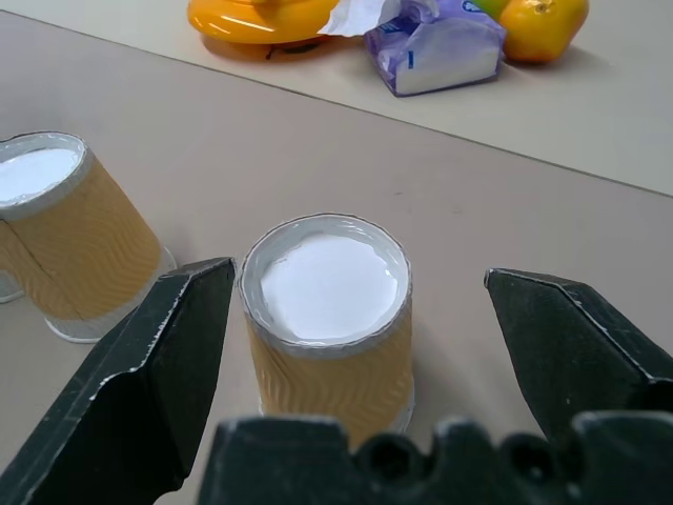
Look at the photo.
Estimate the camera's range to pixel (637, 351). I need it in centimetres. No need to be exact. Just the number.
6

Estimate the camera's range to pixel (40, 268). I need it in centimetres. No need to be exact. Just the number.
17

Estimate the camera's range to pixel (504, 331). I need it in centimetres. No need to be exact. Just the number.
10

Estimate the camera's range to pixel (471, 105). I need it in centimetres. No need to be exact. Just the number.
34

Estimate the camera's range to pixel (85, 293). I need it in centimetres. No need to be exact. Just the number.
18

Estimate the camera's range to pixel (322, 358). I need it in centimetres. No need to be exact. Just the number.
12

